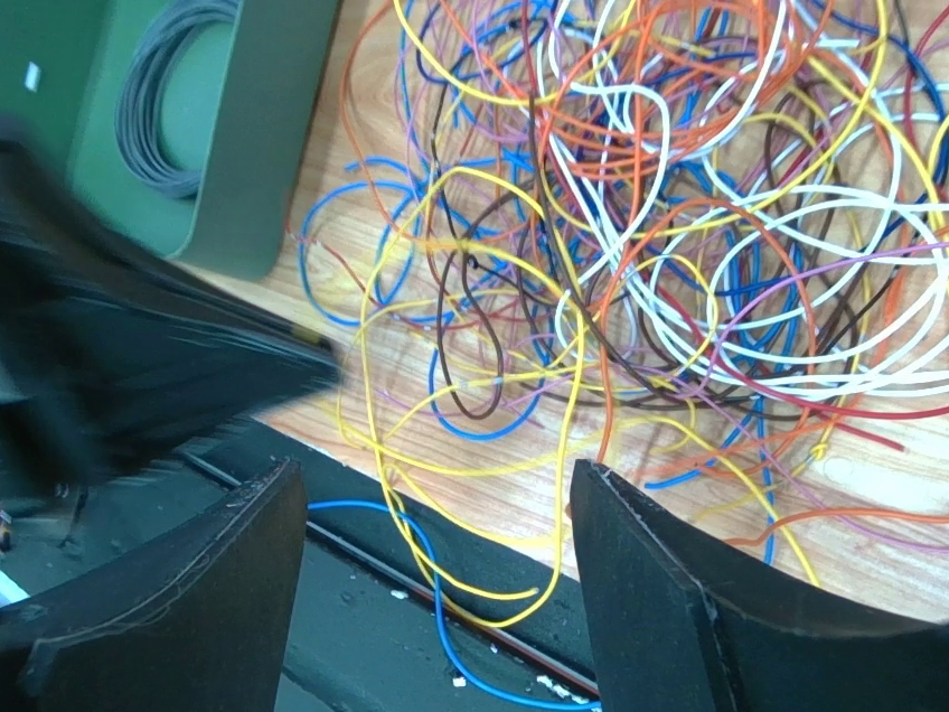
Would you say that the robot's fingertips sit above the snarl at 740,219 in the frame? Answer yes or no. No
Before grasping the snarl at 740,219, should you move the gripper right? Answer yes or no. Yes
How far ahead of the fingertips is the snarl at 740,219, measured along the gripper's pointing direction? 0.135 metres
